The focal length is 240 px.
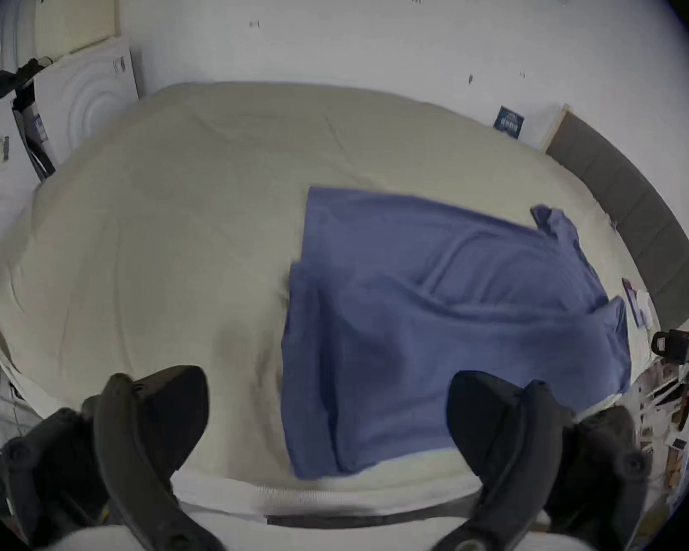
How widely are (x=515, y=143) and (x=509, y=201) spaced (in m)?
0.723

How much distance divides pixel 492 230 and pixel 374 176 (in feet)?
0.642

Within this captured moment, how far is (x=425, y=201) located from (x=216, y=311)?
292 millimetres

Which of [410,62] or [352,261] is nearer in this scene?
[352,261]

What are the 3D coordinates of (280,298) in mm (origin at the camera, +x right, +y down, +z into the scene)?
(-60, 22, 217)

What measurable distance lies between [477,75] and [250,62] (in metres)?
1.026

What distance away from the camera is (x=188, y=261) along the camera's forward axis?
8.58 inches

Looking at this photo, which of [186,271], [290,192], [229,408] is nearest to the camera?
[229,408]

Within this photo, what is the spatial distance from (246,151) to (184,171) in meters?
0.108

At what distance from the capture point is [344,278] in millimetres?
231

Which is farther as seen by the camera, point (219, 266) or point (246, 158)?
point (246, 158)

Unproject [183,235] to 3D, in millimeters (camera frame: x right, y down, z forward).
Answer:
(-188, -45, 234)

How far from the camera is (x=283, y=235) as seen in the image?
0.840 ft

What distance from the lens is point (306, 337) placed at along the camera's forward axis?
19.3cm

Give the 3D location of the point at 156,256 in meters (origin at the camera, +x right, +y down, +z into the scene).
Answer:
(-0.212, -0.019, 0.214)

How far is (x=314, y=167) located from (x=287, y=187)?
0.220ft

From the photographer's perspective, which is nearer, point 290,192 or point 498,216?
point 290,192

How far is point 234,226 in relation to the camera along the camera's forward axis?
0.252 metres

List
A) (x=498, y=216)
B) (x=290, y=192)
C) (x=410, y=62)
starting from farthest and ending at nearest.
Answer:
(x=410, y=62) > (x=498, y=216) > (x=290, y=192)

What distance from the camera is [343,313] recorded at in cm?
21.0

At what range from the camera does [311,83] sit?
0.790 meters

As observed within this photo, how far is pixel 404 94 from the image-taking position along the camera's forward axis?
0.834 metres

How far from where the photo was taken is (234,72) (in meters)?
0.713
